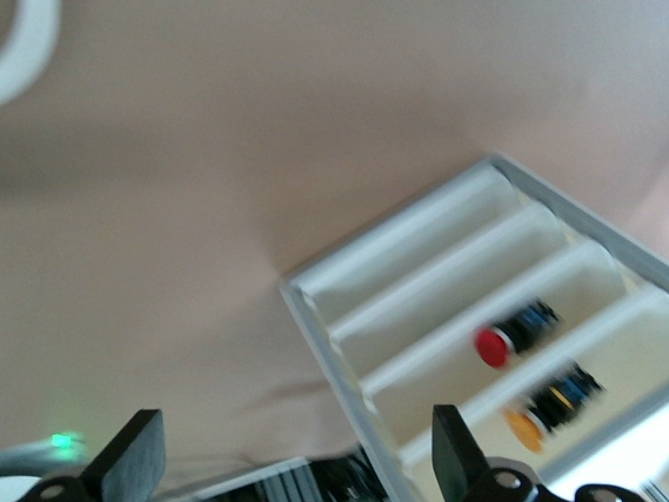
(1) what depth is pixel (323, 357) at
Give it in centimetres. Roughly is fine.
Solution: ~42 centimetres.
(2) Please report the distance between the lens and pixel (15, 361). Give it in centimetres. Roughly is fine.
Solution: ~42 centimetres.
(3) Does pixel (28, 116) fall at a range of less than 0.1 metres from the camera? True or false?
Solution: False.
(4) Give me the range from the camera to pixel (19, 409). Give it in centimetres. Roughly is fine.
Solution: ~45 centimetres.
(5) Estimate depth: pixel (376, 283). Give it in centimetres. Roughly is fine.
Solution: ~50 centimetres.
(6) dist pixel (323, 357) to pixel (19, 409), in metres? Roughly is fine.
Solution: ~0.31 metres.
